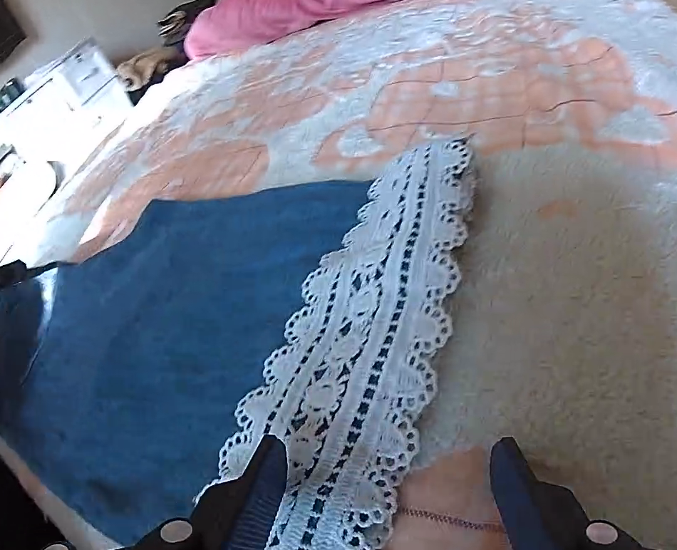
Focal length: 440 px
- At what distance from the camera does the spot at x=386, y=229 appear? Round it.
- Around 18 centimeters.
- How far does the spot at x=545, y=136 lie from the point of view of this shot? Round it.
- Around 22 centimeters.
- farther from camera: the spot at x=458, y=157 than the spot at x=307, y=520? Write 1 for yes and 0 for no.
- 1
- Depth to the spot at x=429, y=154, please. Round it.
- Roughly 19 centimeters from the viewpoint.
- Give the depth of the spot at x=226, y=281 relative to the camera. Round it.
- It's roughly 23 centimeters from the lens.
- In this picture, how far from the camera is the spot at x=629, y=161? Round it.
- I'd estimate 18 centimeters.
